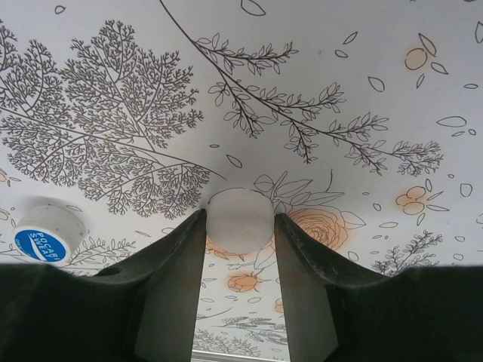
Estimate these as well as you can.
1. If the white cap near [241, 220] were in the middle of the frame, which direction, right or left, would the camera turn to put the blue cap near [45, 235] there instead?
left
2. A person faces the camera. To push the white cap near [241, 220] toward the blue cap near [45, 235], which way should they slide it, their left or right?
right
